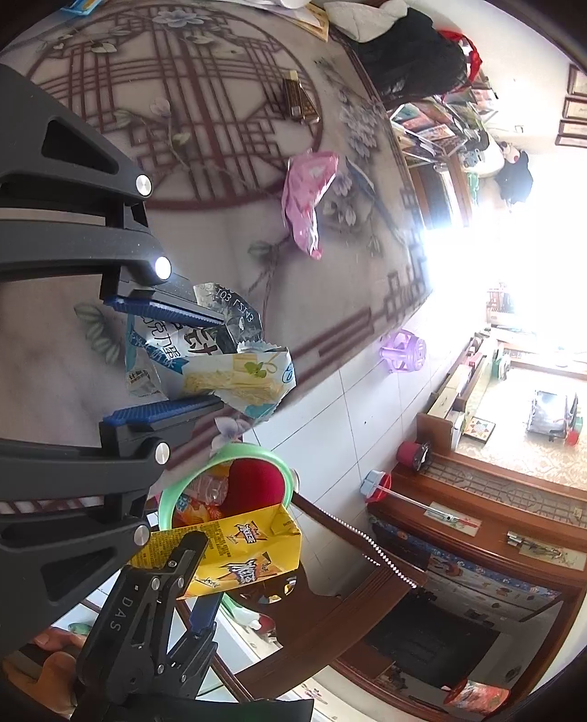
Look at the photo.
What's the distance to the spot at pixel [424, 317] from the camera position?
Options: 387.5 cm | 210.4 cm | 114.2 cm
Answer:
210.4 cm
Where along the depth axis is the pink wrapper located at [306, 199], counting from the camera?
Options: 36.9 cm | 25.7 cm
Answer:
25.7 cm
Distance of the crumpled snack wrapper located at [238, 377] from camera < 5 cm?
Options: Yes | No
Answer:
No
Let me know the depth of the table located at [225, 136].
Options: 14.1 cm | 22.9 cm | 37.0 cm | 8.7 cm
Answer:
22.9 cm
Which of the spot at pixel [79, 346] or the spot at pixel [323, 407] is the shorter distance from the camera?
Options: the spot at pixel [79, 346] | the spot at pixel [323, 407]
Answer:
the spot at pixel [79, 346]
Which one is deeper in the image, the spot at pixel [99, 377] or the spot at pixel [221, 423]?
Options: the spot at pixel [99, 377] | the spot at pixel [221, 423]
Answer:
the spot at pixel [221, 423]
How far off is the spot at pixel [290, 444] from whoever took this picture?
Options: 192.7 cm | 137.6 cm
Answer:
137.6 cm
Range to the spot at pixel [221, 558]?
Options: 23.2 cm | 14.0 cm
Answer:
14.0 cm
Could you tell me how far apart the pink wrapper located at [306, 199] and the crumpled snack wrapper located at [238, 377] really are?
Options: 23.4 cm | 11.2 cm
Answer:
23.4 cm
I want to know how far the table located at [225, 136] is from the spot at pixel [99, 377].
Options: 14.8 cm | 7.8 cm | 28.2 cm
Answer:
28.2 cm
